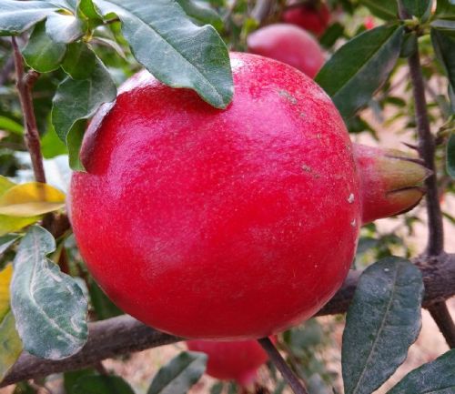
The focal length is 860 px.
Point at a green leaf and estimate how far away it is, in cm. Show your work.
Position in the image: (46, 300)
Edge pixels: (28, 230), (61, 358)
Apparent span = √((61 − 28)² + (358 − 230)²) = 132 px
True span ≈ 3.9 cm
Depth = focal length × true span ÷ apparent span = 860 × 3.9 ÷ 132 = 25.4 cm
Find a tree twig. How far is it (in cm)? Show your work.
Position in the image: (28, 112)
Edge pixels: (14, 37), (41, 181)
Apparent span = √((41 − 14)² + (181 − 37)²) = 147 px
True span ≈ 4.9 cm
Depth = focal length × true span ÷ apparent span = 860 × 4.9 ÷ 147 = 28.7 cm
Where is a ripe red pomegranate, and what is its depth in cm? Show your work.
Position in the image: (221, 204)
Edge pixels: (74, 220), (423, 176)
Apparent span = √((423 − 74)² + (220 − 176)²) = 352 px
True span ≈ 10.3 cm
Depth = focal length × true span ÷ apparent span = 860 × 10.3 ÷ 352 = 25.2 cm
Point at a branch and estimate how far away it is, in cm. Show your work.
Position in the image: (426, 156)
Edge pixels: (415, 51), (437, 255)
Apparent span = √((437 − 415)² + (255 − 51)²) = 205 px
True span ≈ 7.7 cm
Depth = focal length × true span ÷ apparent span = 860 × 7.7 ÷ 205 = 32.3 cm
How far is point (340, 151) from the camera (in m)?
0.263
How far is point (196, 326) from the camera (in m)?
0.260
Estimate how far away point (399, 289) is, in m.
0.290
